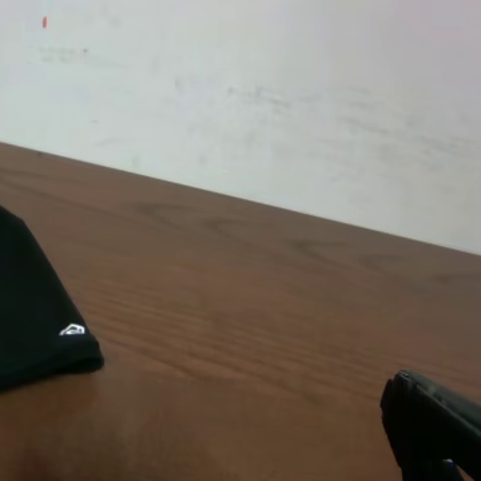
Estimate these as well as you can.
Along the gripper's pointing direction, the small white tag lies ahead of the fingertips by 7 inches.
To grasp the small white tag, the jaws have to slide left.
